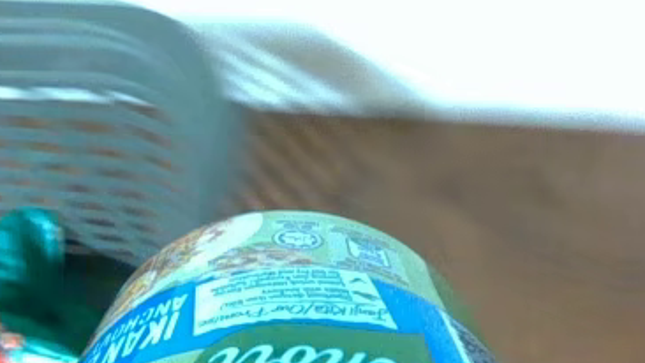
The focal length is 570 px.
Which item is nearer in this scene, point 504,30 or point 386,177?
point 504,30

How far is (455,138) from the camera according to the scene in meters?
0.524

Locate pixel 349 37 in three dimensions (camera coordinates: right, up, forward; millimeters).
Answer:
(20, 111, 457)

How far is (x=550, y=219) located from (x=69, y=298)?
380 mm

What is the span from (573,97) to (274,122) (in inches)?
10.26

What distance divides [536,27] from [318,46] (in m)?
0.162

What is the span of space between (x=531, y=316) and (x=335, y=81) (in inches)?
9.91

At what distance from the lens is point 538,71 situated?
480 mm

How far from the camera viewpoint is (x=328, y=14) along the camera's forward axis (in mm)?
436

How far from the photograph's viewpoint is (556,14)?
42.1cm

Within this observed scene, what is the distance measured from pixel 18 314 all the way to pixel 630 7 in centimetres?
44.7

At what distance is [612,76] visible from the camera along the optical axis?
0.479 m

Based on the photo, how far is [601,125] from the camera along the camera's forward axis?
0.524m

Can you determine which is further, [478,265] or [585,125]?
[585,125]

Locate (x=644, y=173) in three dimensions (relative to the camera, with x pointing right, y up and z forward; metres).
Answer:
(0.269, 0.006, 0.502)

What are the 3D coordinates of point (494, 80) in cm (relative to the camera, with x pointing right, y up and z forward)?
(14.2, 8.3, 49.6)

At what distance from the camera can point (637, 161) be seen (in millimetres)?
508

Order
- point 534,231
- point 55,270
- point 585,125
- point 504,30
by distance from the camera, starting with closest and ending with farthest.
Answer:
point 55,270
point 504,30
point 534,231
point 585,125

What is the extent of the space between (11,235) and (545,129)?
17.36 inches

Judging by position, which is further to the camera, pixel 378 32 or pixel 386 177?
pixel 386 177

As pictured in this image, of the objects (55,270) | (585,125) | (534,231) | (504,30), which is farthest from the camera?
(585,125)

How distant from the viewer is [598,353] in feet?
1.424

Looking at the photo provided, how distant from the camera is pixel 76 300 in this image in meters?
0.378
